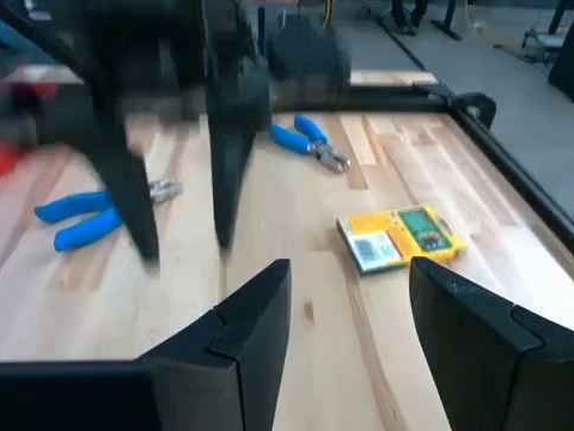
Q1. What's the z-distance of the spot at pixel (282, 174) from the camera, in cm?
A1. 48.2 cm

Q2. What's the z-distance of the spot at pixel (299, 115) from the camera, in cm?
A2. 57.2 cm

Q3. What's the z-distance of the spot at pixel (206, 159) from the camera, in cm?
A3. 50.3 cm

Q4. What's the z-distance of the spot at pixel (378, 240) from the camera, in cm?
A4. 37.9 cm

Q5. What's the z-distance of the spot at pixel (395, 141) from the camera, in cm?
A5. 55.2 cm

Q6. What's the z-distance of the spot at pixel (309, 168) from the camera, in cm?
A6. 49.3 cm

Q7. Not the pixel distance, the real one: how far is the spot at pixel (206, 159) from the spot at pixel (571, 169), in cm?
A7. 244.3 cm

